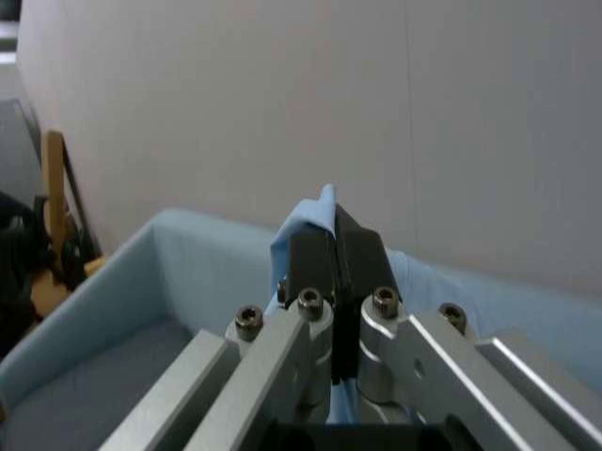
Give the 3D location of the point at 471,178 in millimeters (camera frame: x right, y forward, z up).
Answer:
(288, 502, 61)

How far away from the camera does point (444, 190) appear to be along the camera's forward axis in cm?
54.0

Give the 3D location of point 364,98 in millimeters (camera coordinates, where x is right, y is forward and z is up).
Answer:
(133, 608, 193)

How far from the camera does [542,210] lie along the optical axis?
44.3 cm

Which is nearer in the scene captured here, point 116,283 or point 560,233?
point 560,233

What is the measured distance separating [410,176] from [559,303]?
26.7cm

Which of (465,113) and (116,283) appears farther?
(116,283)

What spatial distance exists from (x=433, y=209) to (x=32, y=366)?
4.758 ft

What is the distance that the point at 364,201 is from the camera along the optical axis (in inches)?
26.31

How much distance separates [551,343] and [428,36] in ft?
1.301

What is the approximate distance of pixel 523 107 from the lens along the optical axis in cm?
43.0

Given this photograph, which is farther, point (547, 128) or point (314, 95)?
point (314, 95)

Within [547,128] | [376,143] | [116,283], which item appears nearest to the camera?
[547,128]

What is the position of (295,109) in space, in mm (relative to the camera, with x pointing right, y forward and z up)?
(-5, 744, 215)

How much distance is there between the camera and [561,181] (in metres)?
0.420

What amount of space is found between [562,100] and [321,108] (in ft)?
1.386

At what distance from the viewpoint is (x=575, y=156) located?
1.324ft

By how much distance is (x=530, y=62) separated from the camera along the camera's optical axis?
413mm

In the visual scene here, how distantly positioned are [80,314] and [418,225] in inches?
52.18

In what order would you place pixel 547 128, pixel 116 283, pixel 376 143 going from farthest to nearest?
pixel 116 283
pixel 376 143
pixel 547 128

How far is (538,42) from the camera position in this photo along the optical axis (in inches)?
15.87

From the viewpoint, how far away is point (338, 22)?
2.007 feet

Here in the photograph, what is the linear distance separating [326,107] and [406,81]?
19.0 cm
